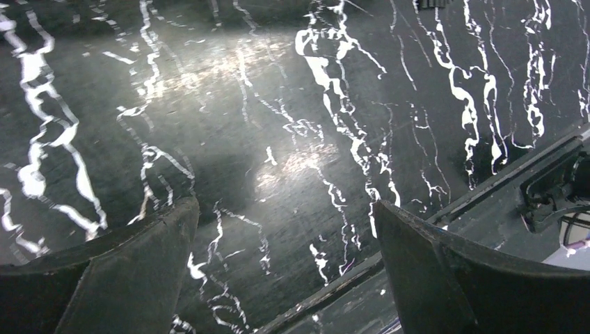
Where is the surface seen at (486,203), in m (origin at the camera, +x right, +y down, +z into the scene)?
(0.229, 0.039, 0.346)

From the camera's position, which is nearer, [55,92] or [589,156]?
[55,92]

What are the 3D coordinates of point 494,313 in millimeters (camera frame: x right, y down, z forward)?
(44, 31, 63)

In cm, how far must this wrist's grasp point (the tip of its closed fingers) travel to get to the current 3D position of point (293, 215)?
11.1

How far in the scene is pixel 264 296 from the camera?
0.257 meters

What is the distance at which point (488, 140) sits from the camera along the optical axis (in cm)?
33.5

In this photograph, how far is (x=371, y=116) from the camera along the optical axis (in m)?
0.277

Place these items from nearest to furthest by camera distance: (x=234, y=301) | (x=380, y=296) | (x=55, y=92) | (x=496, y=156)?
(x=55, y=92)
(x=234, y=301)
(x=380, y=296)
(x=496, y=156)

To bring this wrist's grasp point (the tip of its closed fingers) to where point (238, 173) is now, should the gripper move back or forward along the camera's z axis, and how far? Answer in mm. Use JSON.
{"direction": "forward", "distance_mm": 89}

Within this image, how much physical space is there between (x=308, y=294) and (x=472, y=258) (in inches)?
8.56

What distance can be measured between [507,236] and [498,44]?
225 mm

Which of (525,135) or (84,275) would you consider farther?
(525,135)

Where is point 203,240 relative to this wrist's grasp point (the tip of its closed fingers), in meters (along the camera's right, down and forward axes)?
(-0.064, 0.037, 0.084)

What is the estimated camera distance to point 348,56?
0.860ft

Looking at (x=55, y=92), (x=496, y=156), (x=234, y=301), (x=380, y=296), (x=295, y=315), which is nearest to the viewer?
(x=55, y=92)

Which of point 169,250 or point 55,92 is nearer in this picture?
point 169,250

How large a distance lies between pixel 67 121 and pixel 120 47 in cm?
6.0

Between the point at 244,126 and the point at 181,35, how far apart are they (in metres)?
0.079

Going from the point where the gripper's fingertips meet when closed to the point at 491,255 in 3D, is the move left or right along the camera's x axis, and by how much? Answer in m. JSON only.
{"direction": "right", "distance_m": 0.058}

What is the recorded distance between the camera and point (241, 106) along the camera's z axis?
234 mm

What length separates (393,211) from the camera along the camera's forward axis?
12.5 centimetres

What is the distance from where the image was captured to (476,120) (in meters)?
0.326

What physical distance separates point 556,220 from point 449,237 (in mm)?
416

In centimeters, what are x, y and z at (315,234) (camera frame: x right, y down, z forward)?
(2.3, 5.7, 26.8)

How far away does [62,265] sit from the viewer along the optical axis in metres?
0.067

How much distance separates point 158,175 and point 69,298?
163 mm

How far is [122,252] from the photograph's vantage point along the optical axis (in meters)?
0.084
